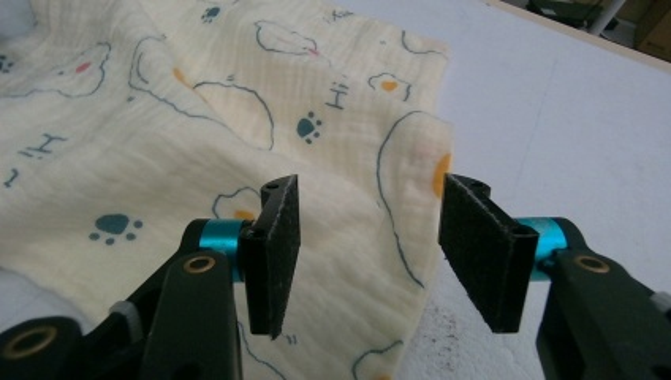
distance camera to the cloth at (x=239, y=119) = 189 millimetres
real distance the cloth at (x=239, y=119) to the point at (x=388, y=314) = 127 millimetres
the point at (x=388, y=314) vs the point at (x=89, y=322) depth delta = 33 millimetres
distance between the point at (x=89, y=322) and the point at (x=386, y=51) = 219 millimetres
